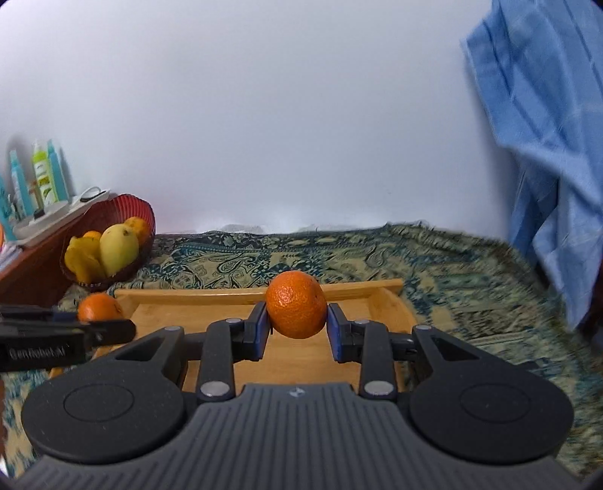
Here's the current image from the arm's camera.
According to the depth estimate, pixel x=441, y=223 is 22.8in from the camera.
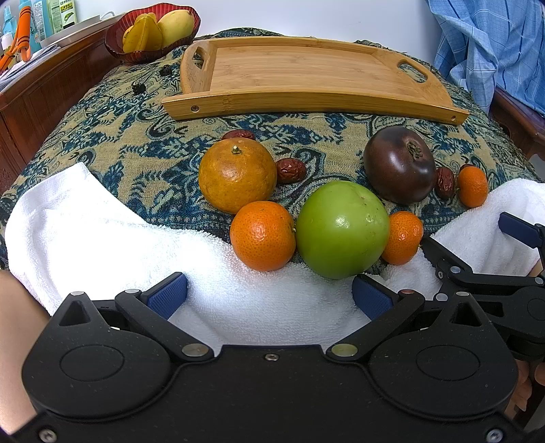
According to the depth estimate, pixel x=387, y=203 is 7.5in from the camera.
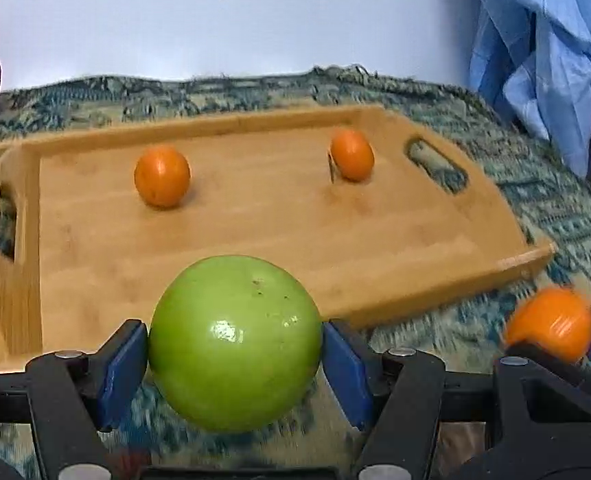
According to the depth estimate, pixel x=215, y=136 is 18.2in from the camera.
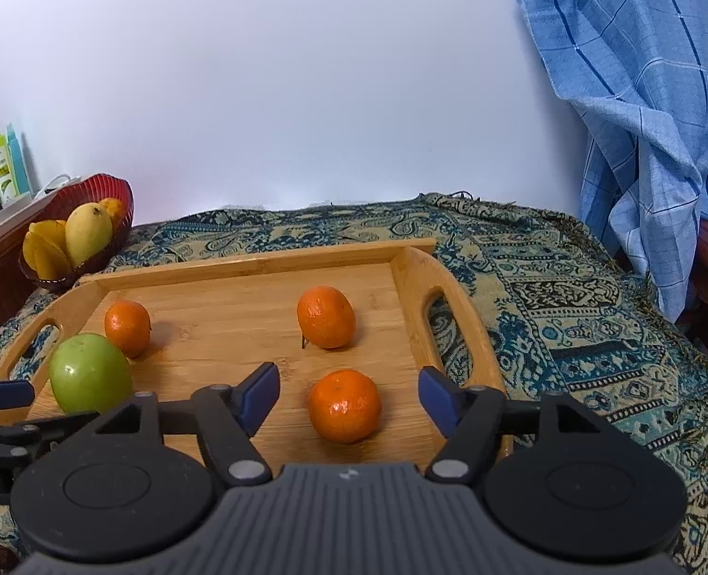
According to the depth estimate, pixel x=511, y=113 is 19.8in from the camera.
